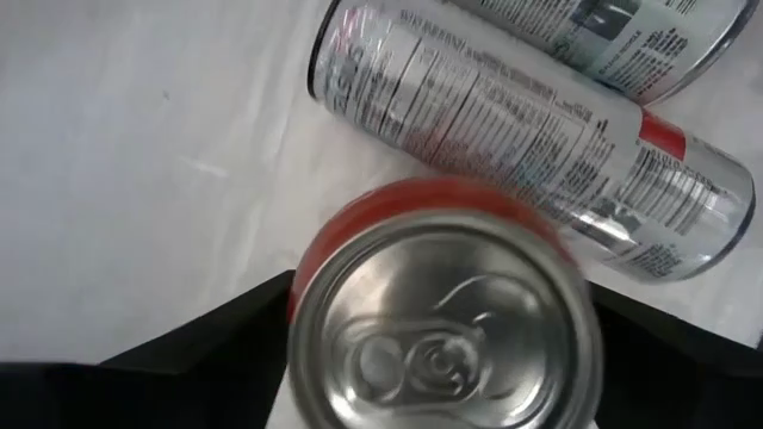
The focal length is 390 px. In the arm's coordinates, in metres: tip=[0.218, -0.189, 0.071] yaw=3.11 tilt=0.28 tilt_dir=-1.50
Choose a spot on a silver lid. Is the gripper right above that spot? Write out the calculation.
Silver lid: at (441, 328)
Where the gripper would land: (420, 286)
Error right in the picture: about 0.002 m
Error up in the picture: about 0.001 m
Picture right, in the arm's axes = (cos(yaw), sin(yaw)) = (cos(3.11), sin(3.11)) = (-1.000, 0.032)
Picture up, in the arm's axes = (-sin(yaw), cos(yaw)) = (-0.032, -1.000)
Move = error right * picture right + error up * picture up = 0.002 * (-1.000, 0.032) + 0.001 * (-0.032, -1.000) = (-0.002, -0.001) m
Target = tip + move = (0.218, -0.189) + (-0.002, -0.001) = (0.216, -0.190) m
Length of the move = sqrt((-0.002)^2 + (-0.001)^2) = 0.002 m
Lined up (within 0.02 m)? 0.002 < 0.02, so yes
